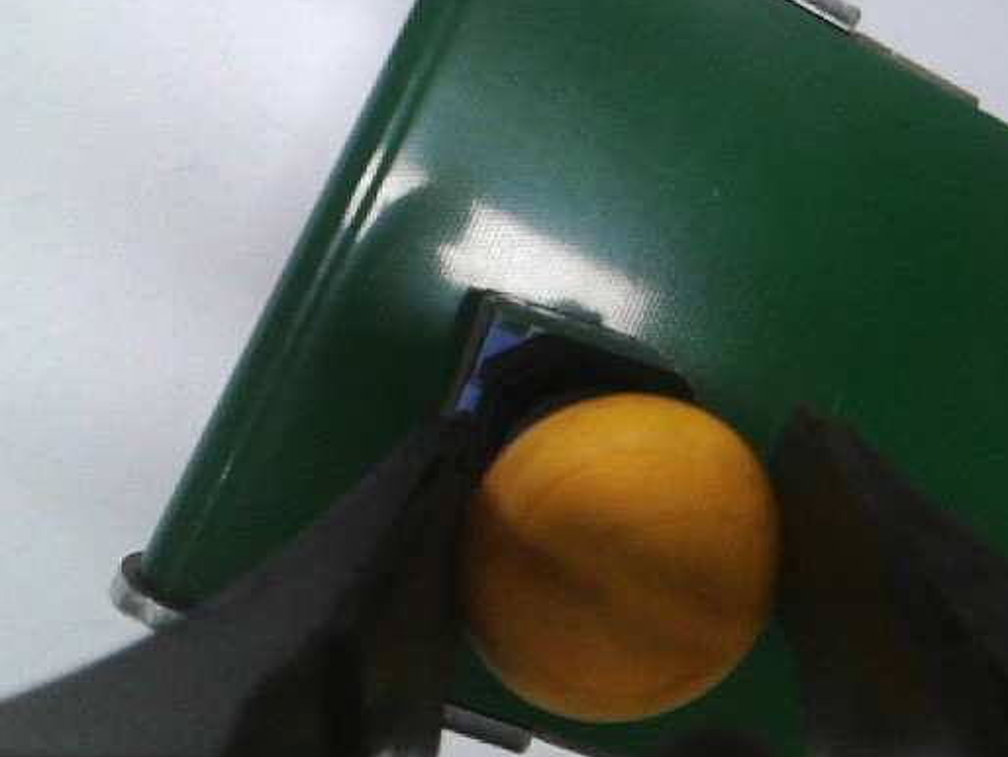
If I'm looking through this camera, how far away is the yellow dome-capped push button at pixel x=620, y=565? 0.114 meters.
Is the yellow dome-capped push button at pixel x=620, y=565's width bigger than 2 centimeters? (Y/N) Y.
